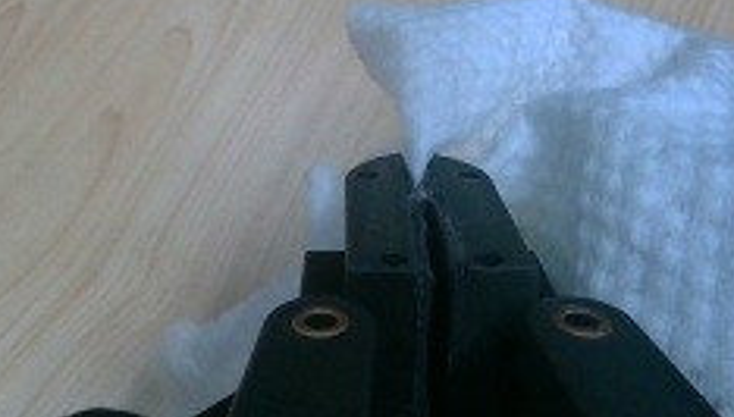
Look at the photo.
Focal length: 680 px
Prompt: What is the distance between the camera and pixel column 230, row 45?
Options: 17 cm | 25 cm
Response: 25 cm

Prompt: Could you work out the distance between pixel column 67, row 352 and pixel column 177, row 264?
Options: 4 cm | 8 cm
Response: 4 cm

Prompt: If I'm looking through this camera, how far away is pixel column 79, row 202?
Options: 79 cm | 22 cm | 42 cm | 12 cm
Response: 22 cm

Prompt: From this vantage point, how far off is pixel column 67, row 352?
Options: 177 cm | 42 cm | 20 cm | 86 cm
Response: 20 cm

Prompt: How far does the camera sit from pixel column 606, row 346?
Options: 15 cm | 7 cm
Response: 7 cm

Prompt: Estimate the depth separation of pixel column 177, row 264 relative to pixel column 547, row 321.
Options: 8 cm | 14 cm
Response: 14 cm

